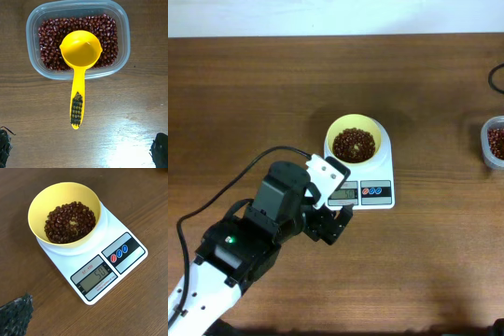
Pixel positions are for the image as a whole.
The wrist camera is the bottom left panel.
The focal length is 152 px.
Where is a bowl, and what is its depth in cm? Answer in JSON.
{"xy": [67, 245], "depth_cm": 23.5}
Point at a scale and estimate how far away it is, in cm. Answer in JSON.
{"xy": [116, 254], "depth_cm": 28.7}
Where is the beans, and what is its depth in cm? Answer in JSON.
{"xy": [69, 220], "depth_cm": 28.3}
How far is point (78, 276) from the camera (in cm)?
27.1
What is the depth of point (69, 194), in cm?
28.4
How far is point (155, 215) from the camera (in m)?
0.340
